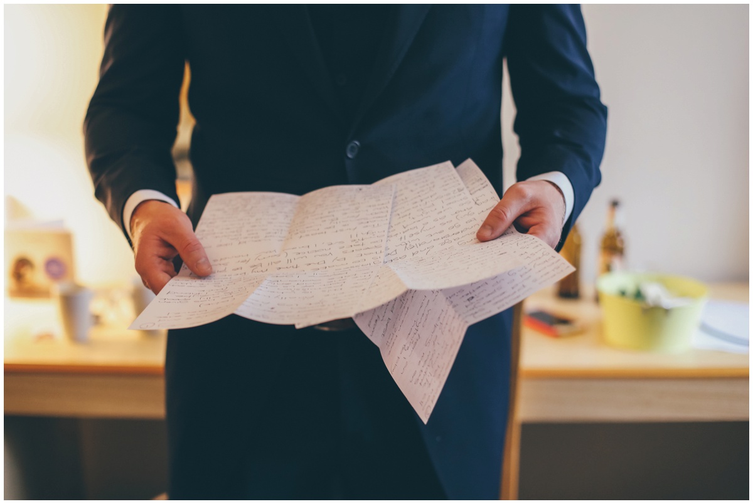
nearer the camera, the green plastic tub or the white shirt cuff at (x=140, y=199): white shirt cuff
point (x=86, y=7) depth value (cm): 149.5
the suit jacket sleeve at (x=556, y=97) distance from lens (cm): 84.6
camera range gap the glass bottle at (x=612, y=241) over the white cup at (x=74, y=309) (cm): 25.0
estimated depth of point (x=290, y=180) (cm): 81.7
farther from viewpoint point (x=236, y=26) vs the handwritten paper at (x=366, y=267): point (x=236, y=26)
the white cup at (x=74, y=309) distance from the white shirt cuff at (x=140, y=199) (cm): 58.0
